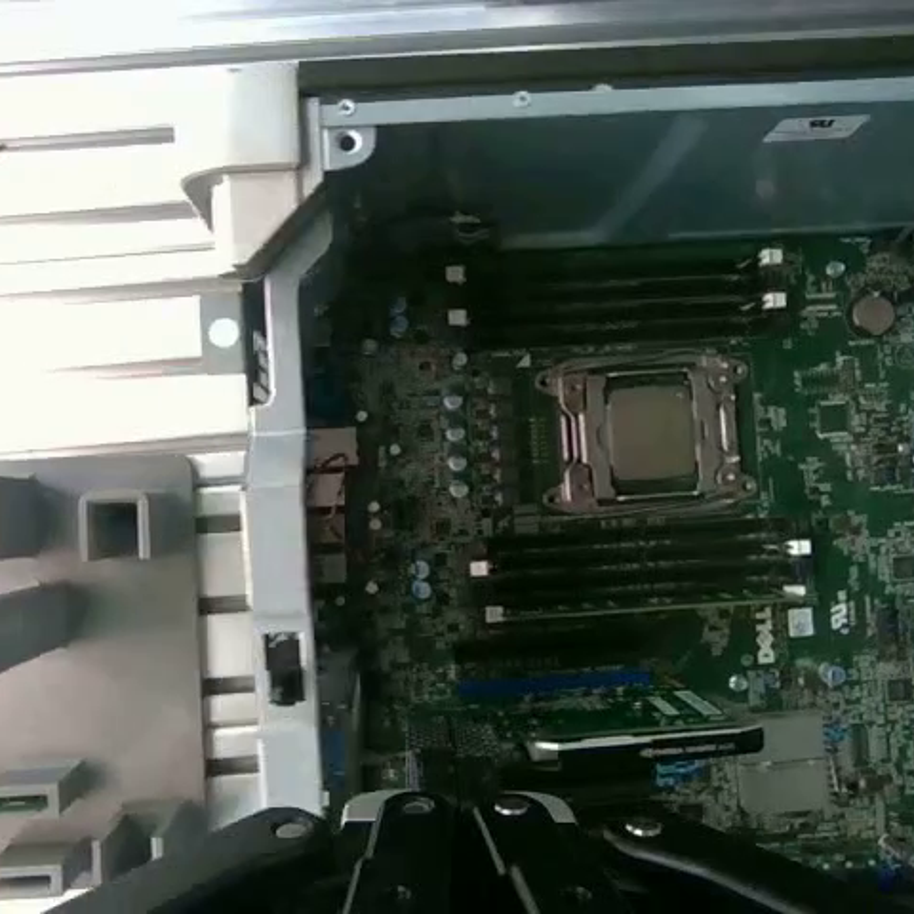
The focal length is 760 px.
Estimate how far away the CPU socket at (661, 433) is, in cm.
36.5
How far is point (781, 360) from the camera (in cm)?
36.5
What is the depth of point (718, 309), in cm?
36.3
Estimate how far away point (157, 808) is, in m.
0.355
